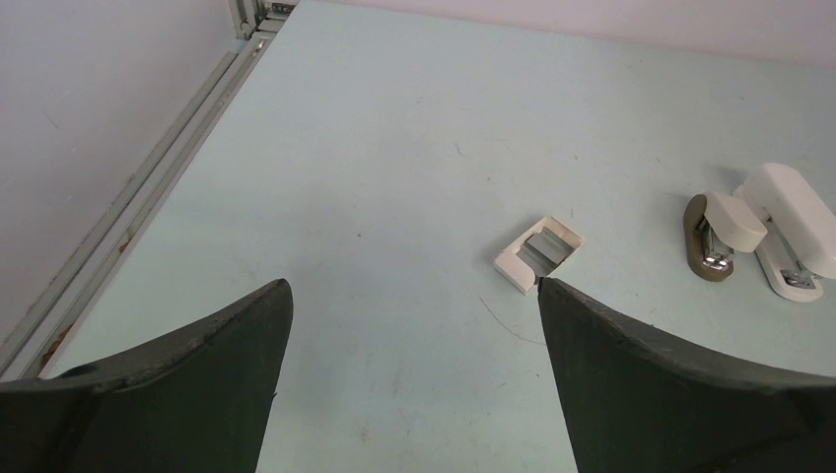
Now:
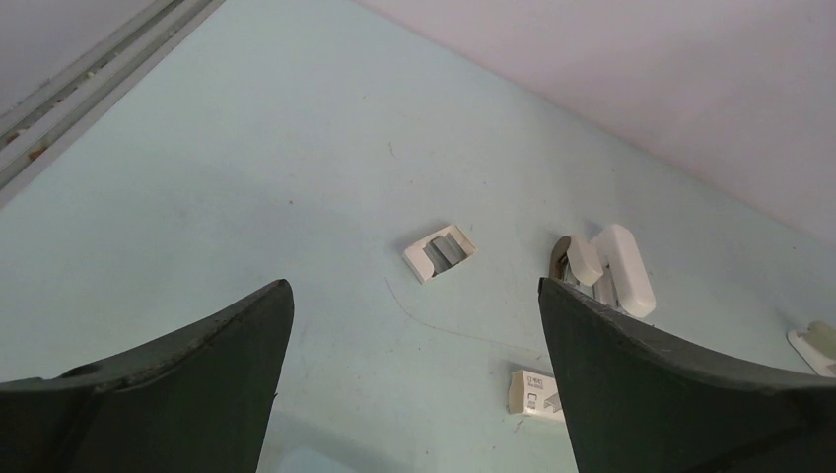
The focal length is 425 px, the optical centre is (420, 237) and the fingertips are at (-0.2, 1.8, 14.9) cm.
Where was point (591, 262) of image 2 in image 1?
[743, 220]
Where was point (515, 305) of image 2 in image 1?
[649, 297]
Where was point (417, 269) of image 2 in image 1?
[514, 279]
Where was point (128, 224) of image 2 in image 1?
[202, 296]
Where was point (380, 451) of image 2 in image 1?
out of view
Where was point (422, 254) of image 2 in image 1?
[516, 260]
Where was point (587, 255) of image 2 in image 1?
[735, 212]
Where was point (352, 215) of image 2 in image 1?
[427, 232]
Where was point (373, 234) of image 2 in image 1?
[455, 248]
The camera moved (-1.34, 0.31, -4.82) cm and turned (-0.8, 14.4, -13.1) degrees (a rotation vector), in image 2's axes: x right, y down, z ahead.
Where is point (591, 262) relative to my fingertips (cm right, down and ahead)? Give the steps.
Match in image 1: (743, 220)
Lens distortion: small
Without the rotation = (743, 220) rotated by (0.8, -14.4, 13.1) degrees = (596, 269)
Disparity in y = 269 - 262 = 7 px, too small to triangulate
Estimated depth ≈ 36.2 cm
Right of the camera = (x - centre x) · depth / focal length = (591 - 420) · 36.2 / 425 = 14.6 cm
Down from the camera = (y - centre y) · depth / focal length = (262 - 237) · 36.2 / 425 = 2.1 cm
Offset = (right, down, depth) - fingertips = (14.6, 2.1, 36.2) - (-0.2, 1.8, 14.9) = (14.8, 0.3, 21.3) cm
Between the fingers? no
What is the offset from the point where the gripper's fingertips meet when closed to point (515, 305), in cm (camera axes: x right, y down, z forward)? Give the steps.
Match in image 1: (649, 297)
Lens distortion: small
Without the rotation = (649, 297) rotated by (0.8, -14.4, 13.1) degrees = (509, 320)
Disparity in y = 320 - 305 = 15 px
Pixels from centre = 320 - 237 = 83 px
Depth = (focal length · move down - pixels from centre · move ahead) / disparity = (425 · 0.31 - 83 · (-4.82)) / 15 = (131.75 - (-400.06)) / 15 = 531.81 / 15 = 35.5 cm
Right of the camera = (x - centre x) · depth / focal length = (515 - 420) · 35.5 / 425 = 7.9 cm
Down from the camera = (y - centre y) · depth / focal length = (305 - 237) · 35.5 / 425 = 5.7 cm
Offset = (right, down, depth) - fingertips = (7.9, 5.7, 35.5) - (-0.2, 1.8, 14.9) = (8.1, 3.9, 20.6) cm
Between the fingers? no
